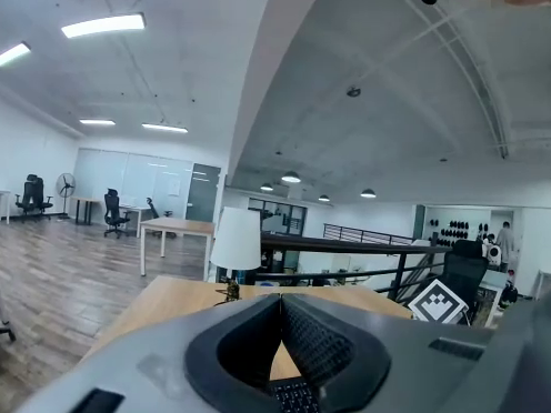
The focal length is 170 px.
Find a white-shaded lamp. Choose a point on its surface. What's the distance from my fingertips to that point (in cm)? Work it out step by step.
Where the fingertips would meet: at (288, 289), depth: about 11.0 cm
White-shaded lamp: at (237, 243), depth: about 45.5 cm
Forward = object depth - fingertip depth = 45.5 - 11.0 = 34.5 cm
Right of the fingertips: about -11.9 cm
Down from the fingertips: about 3.4 cm
Straight-line distance = sqrt(forward^2 + right^2 + down^2) = sqrt(34.5^2 + (-11.9)^2 + 3.4^2) = 36.7 cm
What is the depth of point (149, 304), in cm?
45.4
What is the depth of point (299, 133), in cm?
422.7
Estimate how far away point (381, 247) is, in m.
1.192
